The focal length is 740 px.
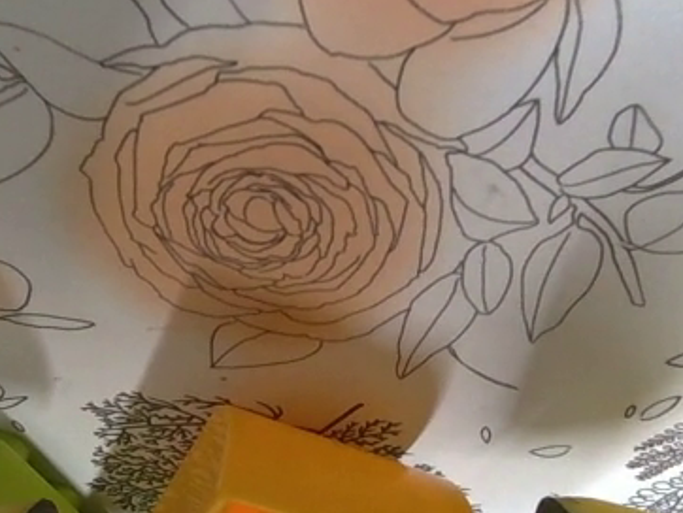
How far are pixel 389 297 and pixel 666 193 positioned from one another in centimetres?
3.1

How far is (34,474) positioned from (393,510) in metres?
0.06

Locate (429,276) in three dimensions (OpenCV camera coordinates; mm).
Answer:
(10, 2, 84)

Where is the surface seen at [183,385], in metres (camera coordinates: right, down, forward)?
(-0.022, 0.018, 0.101)

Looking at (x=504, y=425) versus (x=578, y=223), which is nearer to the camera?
(x=578, y=223)

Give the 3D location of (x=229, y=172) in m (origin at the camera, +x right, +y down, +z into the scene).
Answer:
(-0.012, -0.009, 0.076)

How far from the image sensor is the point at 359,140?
0.237 ft

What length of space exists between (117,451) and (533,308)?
6.9 cm

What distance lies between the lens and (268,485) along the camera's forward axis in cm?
8.6

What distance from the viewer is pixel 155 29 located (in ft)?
0.21

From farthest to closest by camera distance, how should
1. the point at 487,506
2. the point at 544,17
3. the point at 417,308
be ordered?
1. the point at 487,506
2. the point at 417,308
3. the point at 544,17

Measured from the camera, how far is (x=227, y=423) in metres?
0.09

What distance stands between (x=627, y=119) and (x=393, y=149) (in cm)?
2.1

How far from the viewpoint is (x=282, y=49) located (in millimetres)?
66

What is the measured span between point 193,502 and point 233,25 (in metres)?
0.06

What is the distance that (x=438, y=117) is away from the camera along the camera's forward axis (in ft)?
0.23

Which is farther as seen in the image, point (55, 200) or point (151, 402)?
point (151, 402)

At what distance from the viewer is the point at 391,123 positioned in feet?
0.23

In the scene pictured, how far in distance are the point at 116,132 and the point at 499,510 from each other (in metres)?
0.08

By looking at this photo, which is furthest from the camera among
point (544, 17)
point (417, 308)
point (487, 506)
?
point (487, 506)

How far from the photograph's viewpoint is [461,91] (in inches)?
2.67

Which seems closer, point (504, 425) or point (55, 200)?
point (55, 200)

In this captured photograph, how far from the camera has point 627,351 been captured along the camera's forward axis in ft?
0.30
